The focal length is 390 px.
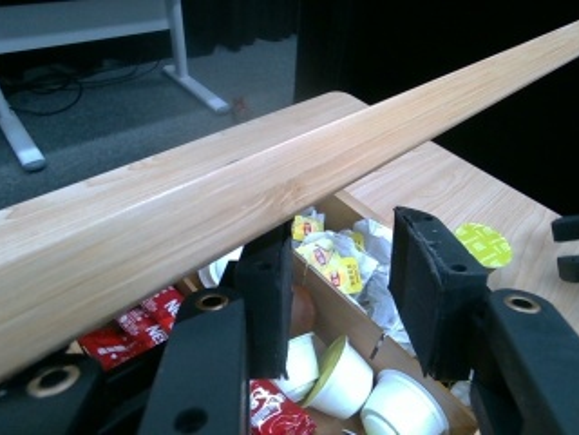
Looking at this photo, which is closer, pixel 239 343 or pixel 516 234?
pixel 239 343

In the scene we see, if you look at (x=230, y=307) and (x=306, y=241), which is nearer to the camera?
(x=230, y=307)

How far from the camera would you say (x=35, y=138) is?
4.945ft

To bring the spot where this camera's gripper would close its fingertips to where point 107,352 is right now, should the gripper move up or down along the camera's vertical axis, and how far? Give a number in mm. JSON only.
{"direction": "down", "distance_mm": 72}

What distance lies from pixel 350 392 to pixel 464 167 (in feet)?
1.198

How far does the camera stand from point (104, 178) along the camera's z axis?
423 millimetres

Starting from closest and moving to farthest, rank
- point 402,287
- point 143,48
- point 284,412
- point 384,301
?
point 402,287, point 284,412, point 384,301, point 143,48

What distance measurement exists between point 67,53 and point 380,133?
2.244m

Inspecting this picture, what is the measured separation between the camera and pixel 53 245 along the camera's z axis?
59 mm

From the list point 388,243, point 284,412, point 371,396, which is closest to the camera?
point 284,412

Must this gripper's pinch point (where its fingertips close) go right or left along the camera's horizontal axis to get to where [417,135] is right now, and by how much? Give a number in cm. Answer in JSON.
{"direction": "right", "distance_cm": 1.9}

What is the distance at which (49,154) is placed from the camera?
4.755 ft

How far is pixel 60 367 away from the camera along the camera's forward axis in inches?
2.37

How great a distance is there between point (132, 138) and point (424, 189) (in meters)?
1.364

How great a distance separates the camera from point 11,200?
1276 millimetres

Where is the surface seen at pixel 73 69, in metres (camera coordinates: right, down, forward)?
(-1.034, -0.707, 1.909)

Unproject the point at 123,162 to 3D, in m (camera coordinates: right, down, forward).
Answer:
(-0.600, -0.201, 1.446)

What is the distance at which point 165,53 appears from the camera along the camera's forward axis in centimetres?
208.8

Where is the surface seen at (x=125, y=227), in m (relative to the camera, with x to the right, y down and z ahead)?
(-0.026, 0.002, 0.064)

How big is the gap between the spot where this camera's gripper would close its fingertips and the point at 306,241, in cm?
18.9

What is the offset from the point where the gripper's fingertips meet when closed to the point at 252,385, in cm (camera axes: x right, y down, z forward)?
(-3.3, 7.8, 8.8)

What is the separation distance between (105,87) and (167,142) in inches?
21.04

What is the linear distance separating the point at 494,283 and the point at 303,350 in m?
0.222

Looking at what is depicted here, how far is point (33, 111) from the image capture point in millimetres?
1634

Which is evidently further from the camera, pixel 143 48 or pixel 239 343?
pixel 143 48

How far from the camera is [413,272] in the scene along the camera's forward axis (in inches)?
3.43
